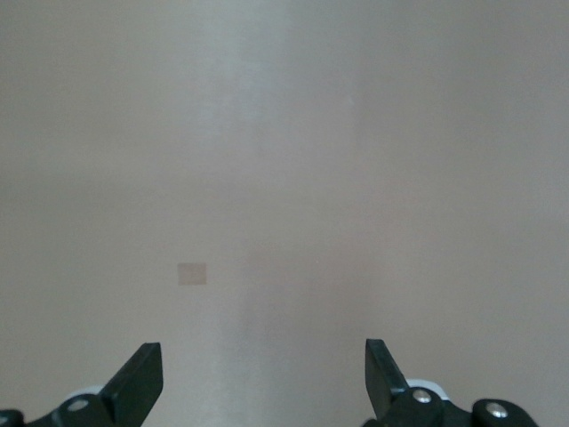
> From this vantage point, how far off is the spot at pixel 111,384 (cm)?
11.6
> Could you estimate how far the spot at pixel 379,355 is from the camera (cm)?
13.2
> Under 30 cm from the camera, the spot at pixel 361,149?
no
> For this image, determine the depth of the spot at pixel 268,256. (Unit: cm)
36.8
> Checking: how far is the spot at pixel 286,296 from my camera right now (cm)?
37.1
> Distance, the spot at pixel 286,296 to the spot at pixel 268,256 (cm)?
4.8
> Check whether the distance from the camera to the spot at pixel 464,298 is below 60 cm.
yes
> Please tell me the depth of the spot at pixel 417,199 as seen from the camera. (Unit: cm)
37.1
